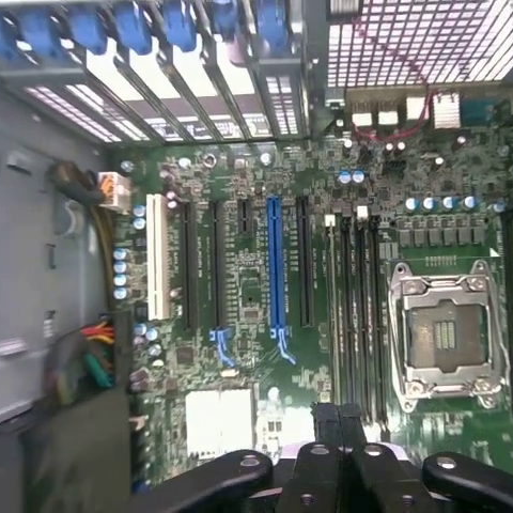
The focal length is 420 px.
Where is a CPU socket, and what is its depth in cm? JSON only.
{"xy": [447, 336], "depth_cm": 29.0}
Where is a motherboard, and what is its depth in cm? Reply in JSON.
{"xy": [387, 277], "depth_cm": 29.3}
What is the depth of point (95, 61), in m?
0.194
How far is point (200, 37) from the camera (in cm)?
19.1
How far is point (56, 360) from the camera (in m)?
0.228
